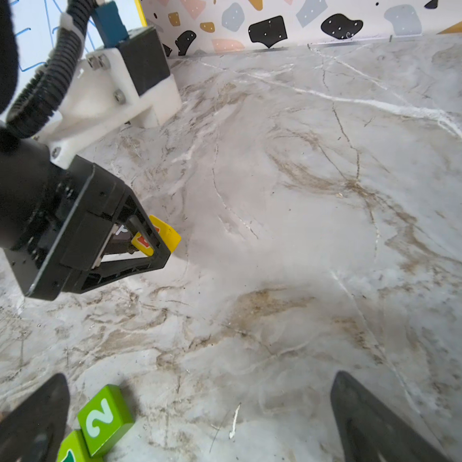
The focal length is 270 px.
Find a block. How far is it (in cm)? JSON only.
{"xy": [105, 417], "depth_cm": 18.4}
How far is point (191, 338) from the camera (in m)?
0.208
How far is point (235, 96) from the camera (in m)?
0.345
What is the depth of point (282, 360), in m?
0.181
